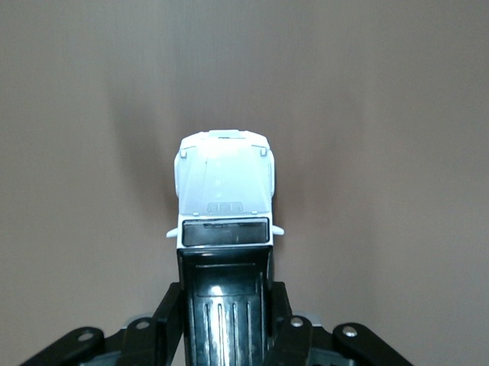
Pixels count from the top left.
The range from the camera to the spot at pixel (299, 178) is 18 centimetres.
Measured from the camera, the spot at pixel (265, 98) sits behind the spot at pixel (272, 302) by 3 centimetres.
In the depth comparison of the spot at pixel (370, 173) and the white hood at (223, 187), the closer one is the white hood at (223, 187).
